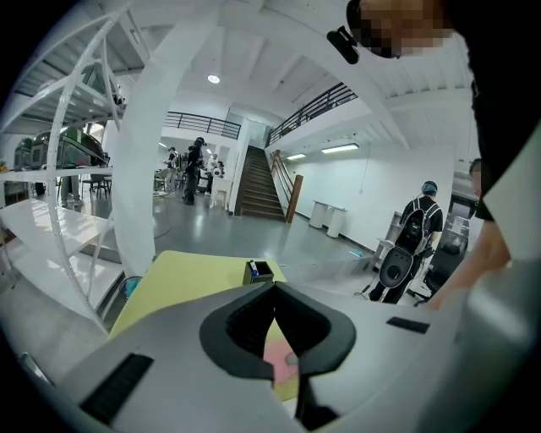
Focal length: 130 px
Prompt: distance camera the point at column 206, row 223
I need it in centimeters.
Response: Maybe 193.3 centimeters.

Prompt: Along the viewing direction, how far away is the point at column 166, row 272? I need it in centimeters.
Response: Maybe 40.7 centimeters.

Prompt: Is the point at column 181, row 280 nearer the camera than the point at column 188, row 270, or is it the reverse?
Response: Closer: the point at column 181, row 280

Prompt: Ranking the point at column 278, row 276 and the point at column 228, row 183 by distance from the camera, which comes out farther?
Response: The point at column 228, row 183 is further.

